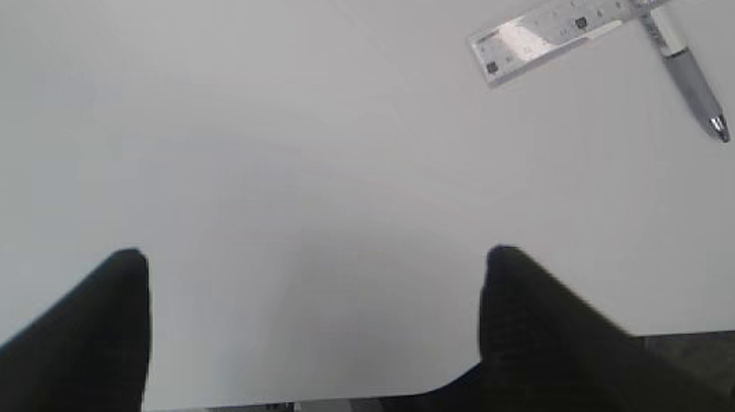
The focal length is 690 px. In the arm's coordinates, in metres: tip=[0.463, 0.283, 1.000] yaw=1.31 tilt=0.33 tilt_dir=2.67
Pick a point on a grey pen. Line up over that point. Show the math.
Grey pen: pixel (651, 11)
Where the gripper would land: (276, 157)
Offset right in the image ≈ 0.191 m
Offset up in the image ≈ 0.077 m
Image right, in the arm's axes = (cos(yaw), sin(yaw)) = (cos(1.31), sin(1.31)) = (0.258, 0.966)
Image up, in the arm's axes = (-sin(yaw), cos(yaw)) = (-0.966, 0.258)
Move = offset right · image right + offset up · image up = 0.191 · (0.258, 0.966) + 0.077 · (-0.966, 0.258) = (-0.025, 0.204) m
Goal = tip + move = (0.463, 0.283) + (-0.025, 0.204) = (0.438, 0.487) m
Distance to move = √((-0.025)² + 0.204²) = 0.206 m
Already lined up (within 0.02 m)? 0.206 ≥ 0.02, so no
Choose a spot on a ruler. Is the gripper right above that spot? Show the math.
Ruler: pixel (617, 0)
Where the gripper would land: (276, 157)
Offset right in the image ≈ 0.174 m
Offset up in the image ≈ 0.083 m
Image right, in the arm's axes = (cos(yaw), sin(yaw)) = (cos(1.31), sin(1.31)) = (0.258, 0.966)
Image up, in the arm's axes = (-sin(yaw), cos(yaw)) = (-0.966, 0.258)
Move = offset right · image right + offset up · image up = 0.174 · (0.258, 0.966) + 0.083 · (-0.966, 0.258) = (-0.035, 0.189) m
Goal = tip + move = (0.463, 0.283) + (-0.035, 0.189) = (0.428, 0.472) m
Distance to move = √((-0.035)² + 0.189²) = 0.192 m
Lined up (within 0.02 m)? 0.192 ≥ 0.02, so no
